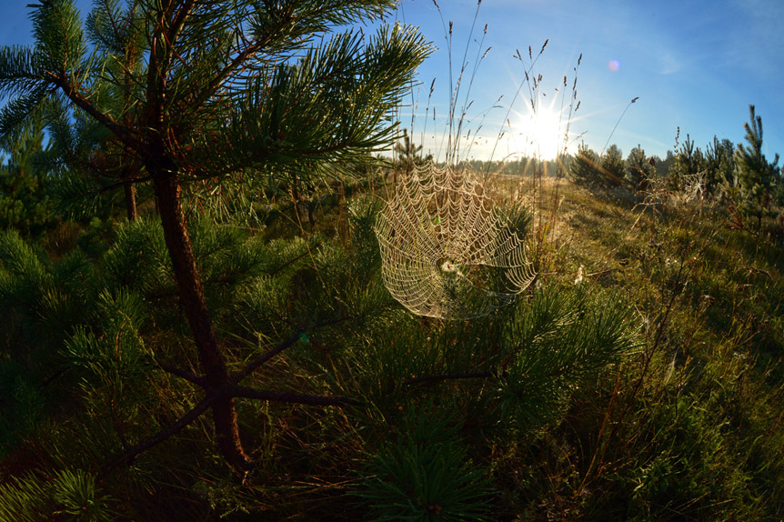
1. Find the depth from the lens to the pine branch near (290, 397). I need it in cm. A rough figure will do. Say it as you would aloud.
One hundred twenty-four centimetres
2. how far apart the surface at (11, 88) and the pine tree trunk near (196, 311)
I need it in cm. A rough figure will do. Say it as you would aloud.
Sixty-six centimetres
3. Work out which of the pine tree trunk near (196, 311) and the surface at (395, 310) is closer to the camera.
The pine tree trunk near (196, 311)
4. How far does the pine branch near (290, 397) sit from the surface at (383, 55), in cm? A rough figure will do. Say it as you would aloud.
Ninety centimetres
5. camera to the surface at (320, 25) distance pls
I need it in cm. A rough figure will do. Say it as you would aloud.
One hundred thirteen centimetres
